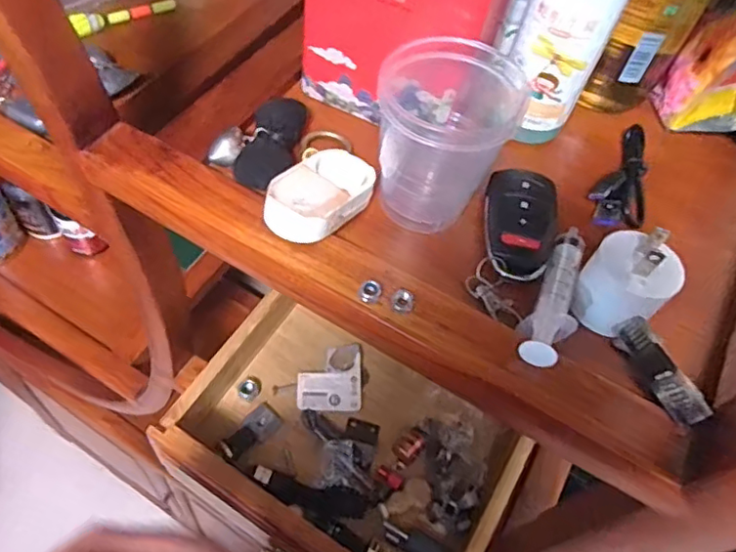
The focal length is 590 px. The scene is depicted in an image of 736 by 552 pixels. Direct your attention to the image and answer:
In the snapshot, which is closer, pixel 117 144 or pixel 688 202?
pixel 117 144

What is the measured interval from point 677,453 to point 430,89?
19.6cm

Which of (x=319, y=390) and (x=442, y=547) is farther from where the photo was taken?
(x=319, y=390)

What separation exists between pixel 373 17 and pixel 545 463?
389 millimetres

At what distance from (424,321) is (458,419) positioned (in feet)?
0.883

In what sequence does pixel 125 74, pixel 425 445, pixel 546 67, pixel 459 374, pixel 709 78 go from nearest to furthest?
1. pixel 459 374
2. pixel 546 67
3. pixel 709 78
4. pixel 125 74
5. pixel 425 445

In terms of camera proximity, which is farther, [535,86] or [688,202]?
[688,202]

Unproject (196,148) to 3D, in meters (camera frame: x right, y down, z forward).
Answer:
(-0.092, -0.068, 0.306)

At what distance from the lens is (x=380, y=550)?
0.428 meters

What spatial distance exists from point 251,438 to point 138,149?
0.264 metres

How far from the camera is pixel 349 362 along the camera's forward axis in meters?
0.514

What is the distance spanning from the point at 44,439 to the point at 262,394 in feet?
4.741

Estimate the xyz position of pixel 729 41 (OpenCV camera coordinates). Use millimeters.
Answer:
(183, -120, 319)

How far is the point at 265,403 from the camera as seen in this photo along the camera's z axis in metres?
0.492

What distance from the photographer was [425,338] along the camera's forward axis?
0.266 meters

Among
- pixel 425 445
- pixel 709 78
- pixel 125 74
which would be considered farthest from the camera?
pixel 425 445

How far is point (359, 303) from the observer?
263 millimetres

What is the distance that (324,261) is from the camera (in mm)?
274

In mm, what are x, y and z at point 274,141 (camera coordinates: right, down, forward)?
(-50, -70, 304)

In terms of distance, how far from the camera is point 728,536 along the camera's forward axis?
24.1cm

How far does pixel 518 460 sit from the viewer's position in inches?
17.34

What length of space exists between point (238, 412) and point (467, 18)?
1.145 feet

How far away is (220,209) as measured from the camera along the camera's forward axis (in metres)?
0.284
